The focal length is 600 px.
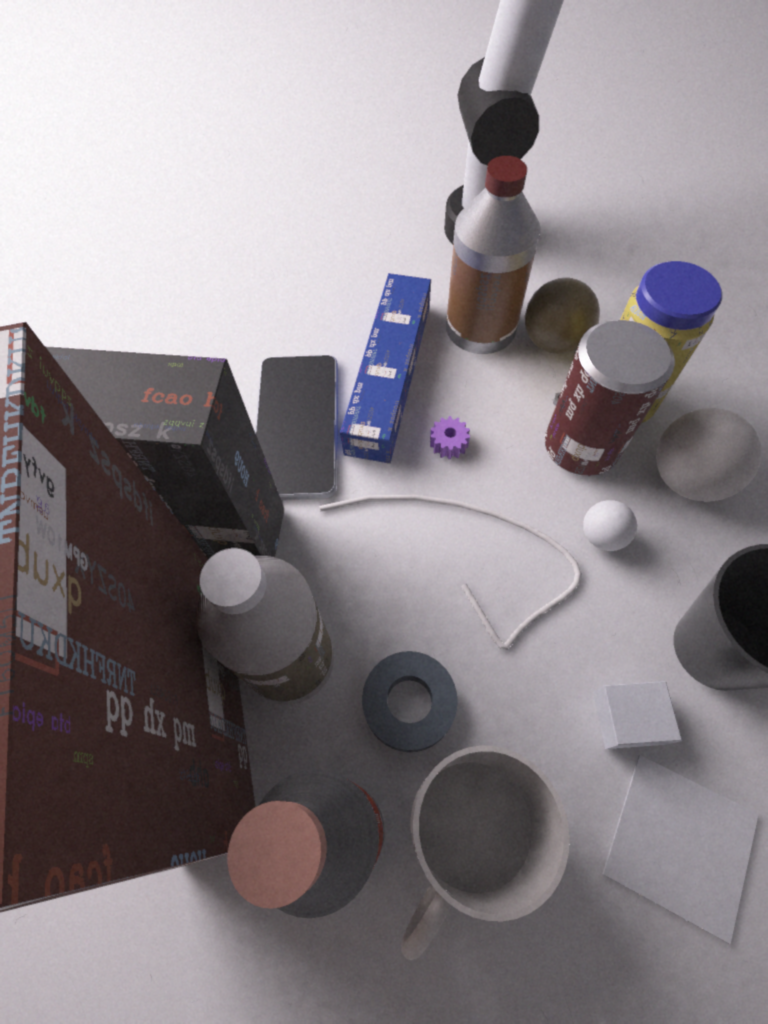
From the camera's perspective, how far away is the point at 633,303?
44.7 cm

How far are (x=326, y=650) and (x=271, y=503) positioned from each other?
4.90 inches

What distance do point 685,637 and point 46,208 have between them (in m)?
0.790

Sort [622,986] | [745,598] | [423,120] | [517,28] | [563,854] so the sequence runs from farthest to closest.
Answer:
[423,120]
[517,28]
[745,598]
[622,986]
[563,854]

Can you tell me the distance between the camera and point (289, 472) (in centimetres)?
51.4

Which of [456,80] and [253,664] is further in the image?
[456,80]

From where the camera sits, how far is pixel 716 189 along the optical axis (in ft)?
2.217

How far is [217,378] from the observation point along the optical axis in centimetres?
33.1

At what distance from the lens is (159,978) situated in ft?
1.201

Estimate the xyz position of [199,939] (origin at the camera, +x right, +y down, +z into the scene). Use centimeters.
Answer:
(-11.5, 26.7, 37.4)

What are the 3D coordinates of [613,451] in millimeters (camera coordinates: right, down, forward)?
(183, -48, 478)

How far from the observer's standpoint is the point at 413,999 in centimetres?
35.8

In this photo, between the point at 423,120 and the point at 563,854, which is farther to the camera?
the point at 423,120

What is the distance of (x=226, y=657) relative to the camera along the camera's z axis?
12.78 inches

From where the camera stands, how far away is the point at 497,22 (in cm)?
47.8

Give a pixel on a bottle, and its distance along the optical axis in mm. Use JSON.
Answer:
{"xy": [299, 844], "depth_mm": 193}

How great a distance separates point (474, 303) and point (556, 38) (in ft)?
1.891

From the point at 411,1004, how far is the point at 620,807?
177 millimetres
